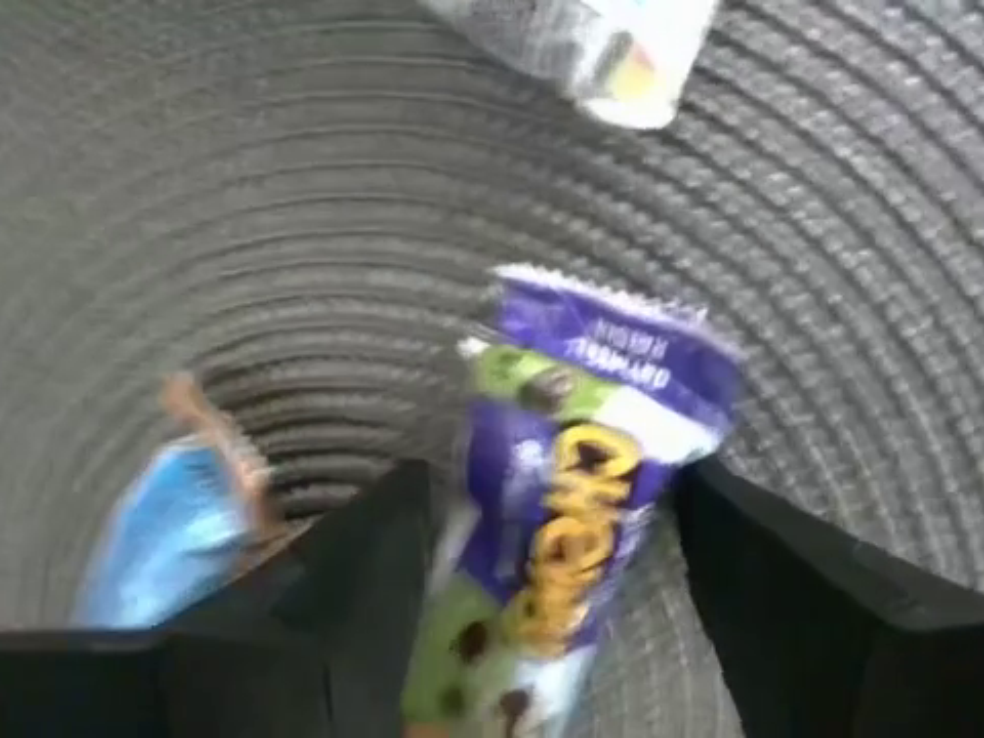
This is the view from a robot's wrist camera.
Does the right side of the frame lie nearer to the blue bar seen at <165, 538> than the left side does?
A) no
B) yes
A)

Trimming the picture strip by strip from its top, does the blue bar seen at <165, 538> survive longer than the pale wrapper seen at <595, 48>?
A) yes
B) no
A)

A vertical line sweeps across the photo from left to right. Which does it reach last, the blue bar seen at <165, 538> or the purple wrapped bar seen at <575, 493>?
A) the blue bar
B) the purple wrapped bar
B)

